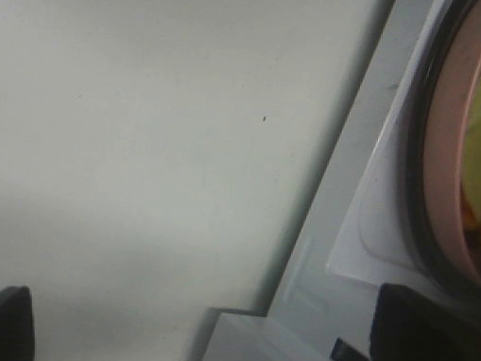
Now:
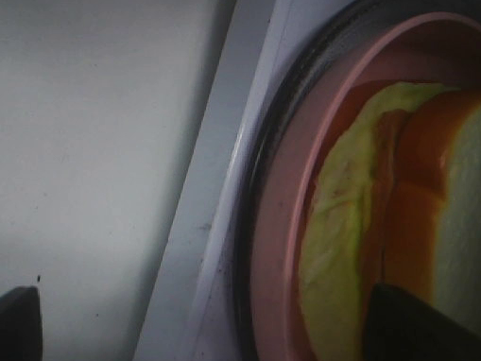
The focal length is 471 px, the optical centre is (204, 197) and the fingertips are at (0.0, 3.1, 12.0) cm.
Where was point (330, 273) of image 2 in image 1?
out of view
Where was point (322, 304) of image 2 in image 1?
[474, 149]
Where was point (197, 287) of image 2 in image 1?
[382, 130]
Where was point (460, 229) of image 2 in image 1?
out of view
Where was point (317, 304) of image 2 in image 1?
[471, 148]
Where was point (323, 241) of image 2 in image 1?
out of view
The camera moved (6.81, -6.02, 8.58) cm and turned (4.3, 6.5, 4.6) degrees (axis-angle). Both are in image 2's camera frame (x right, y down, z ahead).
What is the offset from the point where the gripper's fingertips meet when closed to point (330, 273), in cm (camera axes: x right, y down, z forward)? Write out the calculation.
In image 1: out of view, so can't triangulate
Estimated depth ≈ 19.3 cm
Right of the camera = (x - centre x) * depth / focal length = (330 - 204) * 19.3 / 471 = 5.2 cm
Down from the camera = (y - centre y) * depth / focal length = (273 - 197) * 19.3 / 471 = 3.1 cm
From the fingertips = (right, down, depth) - fingertips = (5.2, 3.1, 19.3) - (0.0, 3.1, 12.0) = (5.2, 0.0, 7.3) cm
Between the fingers? no
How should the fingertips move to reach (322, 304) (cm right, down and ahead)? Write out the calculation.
In image 1: (474, 149)
Lens distortion: small
Without the rotation = (474, 149) rotated by (-4.3, -6.5, -4.6) degrees = (403, 168)
Disparity in y = 168 - 304 = -136 px
Pixels from centre = 168 - 197 = -29 px
Depth = (focal length * move down - pixels from centre * move ahead) / disparity = (471 * (-6.02) - (-29) * 8.58) / (-136) = (-2835.42 - (-248.82)) / (-136) = -2586.6 / (-136) = 19.0 cm
Right of the camera = (x - centre x) * depth / focal length = (322 - 204) * 19.0 / 471 = 4.8 cm
Down from the camera = (y - centre y) * depth / focal length = (304 - 197) * 19.0 / 471 = 4.3 cm
From the fingertips = (right, down, depth) - fingertips = (4.8, 4.3, 19.0) - (0.0, 3.1, 12.0) = (4.8, 1.2, 7.0) cm
Between the fingers? no
